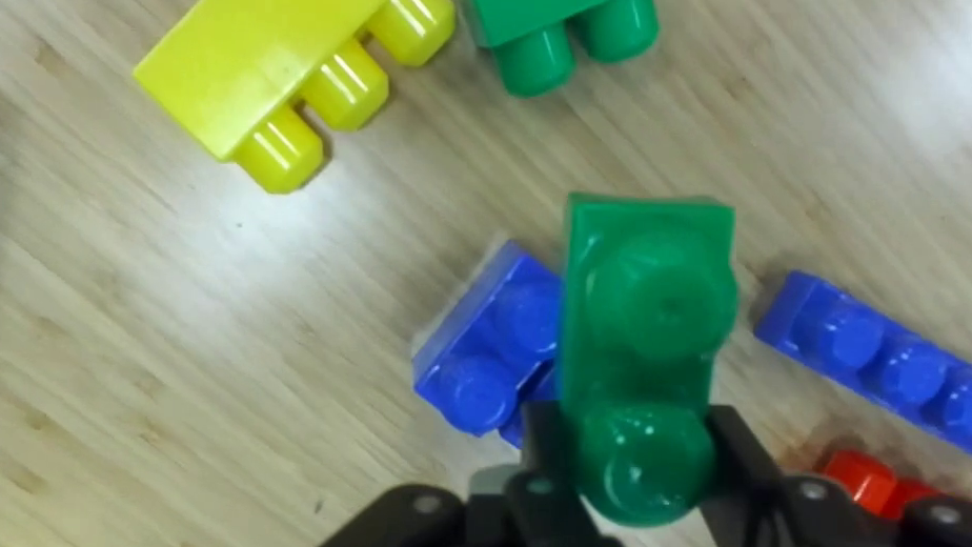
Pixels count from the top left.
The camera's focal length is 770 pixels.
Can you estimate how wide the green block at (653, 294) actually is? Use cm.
3.1 centimetres.
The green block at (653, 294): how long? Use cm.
6.3 centimetres.
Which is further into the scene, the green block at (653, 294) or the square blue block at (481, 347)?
The square blue block.
